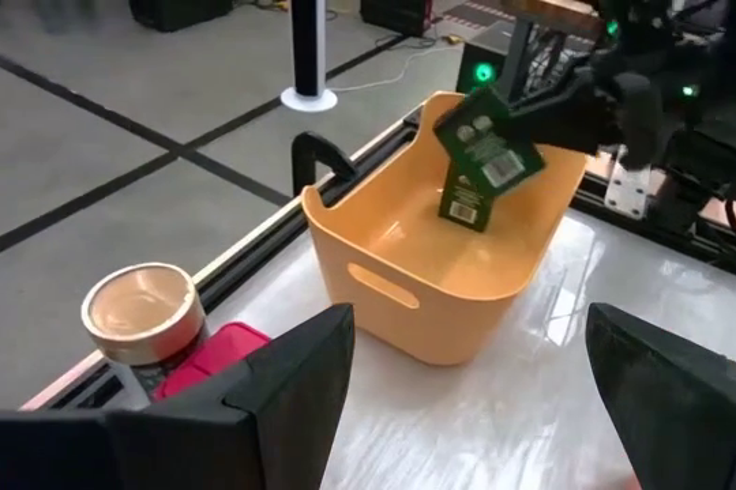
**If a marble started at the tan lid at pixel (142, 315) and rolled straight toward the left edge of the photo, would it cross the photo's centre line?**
No

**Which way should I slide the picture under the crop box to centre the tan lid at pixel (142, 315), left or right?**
Right

